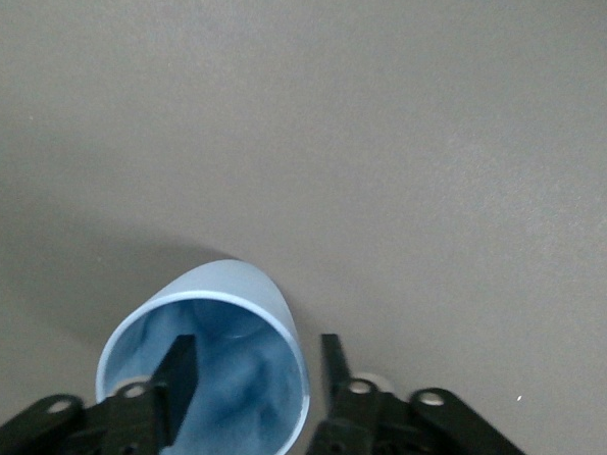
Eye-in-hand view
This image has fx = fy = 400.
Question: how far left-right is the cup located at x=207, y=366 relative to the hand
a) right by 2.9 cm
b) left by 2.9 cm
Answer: b

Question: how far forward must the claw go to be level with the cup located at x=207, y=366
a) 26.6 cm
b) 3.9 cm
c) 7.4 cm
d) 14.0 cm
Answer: b

